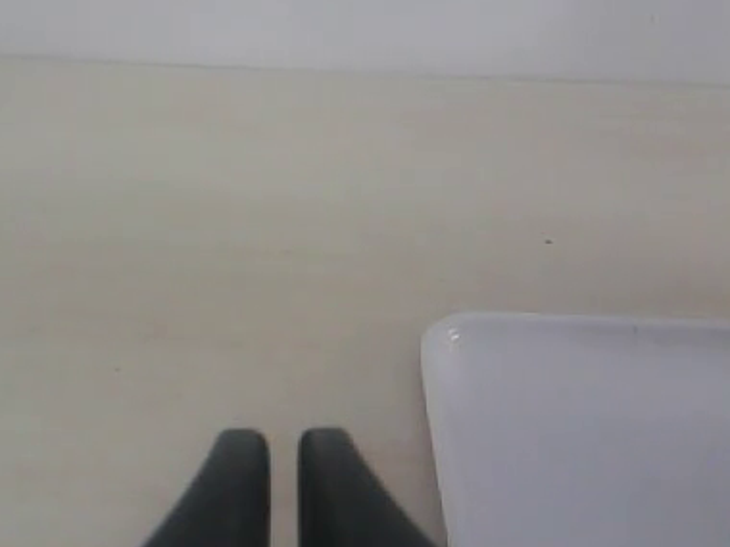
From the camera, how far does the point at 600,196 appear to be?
20.21 inches

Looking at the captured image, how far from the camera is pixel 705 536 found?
0.351 metres

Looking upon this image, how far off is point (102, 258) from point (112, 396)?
9.5 cm

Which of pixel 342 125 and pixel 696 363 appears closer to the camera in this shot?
pixel 696 363

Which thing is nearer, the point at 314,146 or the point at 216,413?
the point at 216,413

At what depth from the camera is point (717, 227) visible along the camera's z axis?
497mm

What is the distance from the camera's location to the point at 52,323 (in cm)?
40.9

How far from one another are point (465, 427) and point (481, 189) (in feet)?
0.563

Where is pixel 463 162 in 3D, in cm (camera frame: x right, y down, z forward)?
(5.5, -6.2, 53.4)

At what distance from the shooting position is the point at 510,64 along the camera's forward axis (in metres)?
0.614

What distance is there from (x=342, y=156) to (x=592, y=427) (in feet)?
0.719

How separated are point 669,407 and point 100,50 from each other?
40.8cm

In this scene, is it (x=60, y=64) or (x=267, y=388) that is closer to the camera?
(x=267, y=388)

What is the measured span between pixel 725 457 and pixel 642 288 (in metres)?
0.096

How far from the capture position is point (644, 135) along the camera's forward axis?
1.879 ft

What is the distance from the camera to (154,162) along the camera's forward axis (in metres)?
0.518

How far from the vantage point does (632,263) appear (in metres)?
0.466

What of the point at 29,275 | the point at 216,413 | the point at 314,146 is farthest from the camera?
the point at 314,146

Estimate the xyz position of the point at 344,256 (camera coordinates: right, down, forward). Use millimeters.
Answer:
(-10, -8, 458)

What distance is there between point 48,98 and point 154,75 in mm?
69

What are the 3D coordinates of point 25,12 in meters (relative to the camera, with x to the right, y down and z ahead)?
(-0.213, -0.164, 0.583)

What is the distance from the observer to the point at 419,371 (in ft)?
1.308

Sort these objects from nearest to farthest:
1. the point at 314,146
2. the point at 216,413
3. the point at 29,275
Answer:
the point at 216,413, the point at 29,275, the point at 314,146
